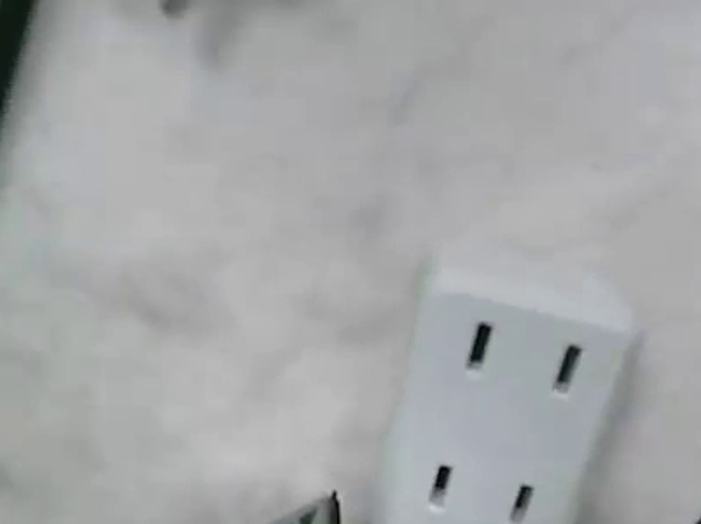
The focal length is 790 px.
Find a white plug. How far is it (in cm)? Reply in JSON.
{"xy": [516, 360], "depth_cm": 11.8}
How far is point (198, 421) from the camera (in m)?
0.14
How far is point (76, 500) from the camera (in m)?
0.14
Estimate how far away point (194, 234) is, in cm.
12.6
